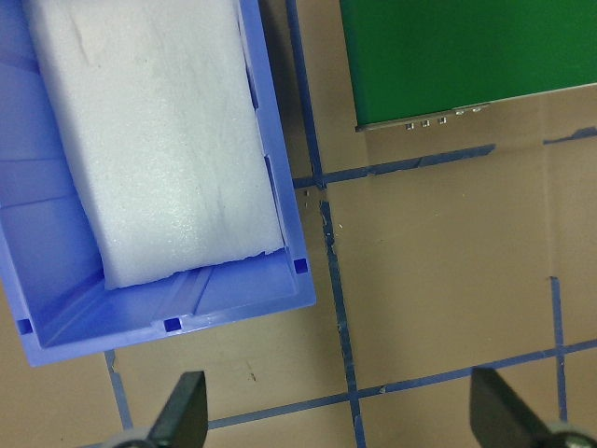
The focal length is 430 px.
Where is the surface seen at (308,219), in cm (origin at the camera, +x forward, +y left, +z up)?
(43.7, -0.7, 0.6)

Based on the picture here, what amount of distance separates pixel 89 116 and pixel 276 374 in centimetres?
30.9

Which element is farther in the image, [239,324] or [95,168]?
[239,324]

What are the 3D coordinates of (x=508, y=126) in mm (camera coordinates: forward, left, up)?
(443, -213, 102)

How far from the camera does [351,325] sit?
1.509 ft

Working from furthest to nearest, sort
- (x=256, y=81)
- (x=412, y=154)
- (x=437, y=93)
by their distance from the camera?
1. (x=412, y=154)
2. (x=437, y=93)
3. (x=256, y=81)

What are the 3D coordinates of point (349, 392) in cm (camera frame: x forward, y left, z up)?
(47.2, -5.3, -18.2)

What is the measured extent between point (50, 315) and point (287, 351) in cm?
23.1

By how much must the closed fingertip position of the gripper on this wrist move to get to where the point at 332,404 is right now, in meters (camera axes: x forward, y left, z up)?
(0.312, -0.022, -0.138)

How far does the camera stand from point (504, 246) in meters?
0.46

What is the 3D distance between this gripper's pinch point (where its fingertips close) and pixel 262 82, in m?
0.20

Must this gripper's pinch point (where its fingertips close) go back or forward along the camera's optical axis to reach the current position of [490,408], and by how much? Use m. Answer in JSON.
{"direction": "back", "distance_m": 0.031}

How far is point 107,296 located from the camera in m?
0.38

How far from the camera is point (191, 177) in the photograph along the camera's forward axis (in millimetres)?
384

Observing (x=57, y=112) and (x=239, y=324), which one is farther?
(x=239, y=324)

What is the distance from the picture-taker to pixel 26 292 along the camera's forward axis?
0.964 feet

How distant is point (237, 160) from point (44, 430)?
0.35m

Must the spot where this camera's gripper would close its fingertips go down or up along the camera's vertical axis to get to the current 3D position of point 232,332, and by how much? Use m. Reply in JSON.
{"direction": "down", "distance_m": 0.053}

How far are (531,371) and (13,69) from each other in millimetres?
583

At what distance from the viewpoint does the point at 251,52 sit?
0.926ft

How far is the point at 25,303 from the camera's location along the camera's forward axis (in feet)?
0.95

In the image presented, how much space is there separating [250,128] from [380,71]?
0.392ft

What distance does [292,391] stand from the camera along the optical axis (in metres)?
0.47

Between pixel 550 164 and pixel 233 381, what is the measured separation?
40.4 cm

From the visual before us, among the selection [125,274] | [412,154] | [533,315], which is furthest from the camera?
[533,315]

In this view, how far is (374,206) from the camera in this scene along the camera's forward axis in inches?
17.39

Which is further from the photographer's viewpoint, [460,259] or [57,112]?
[460,259]
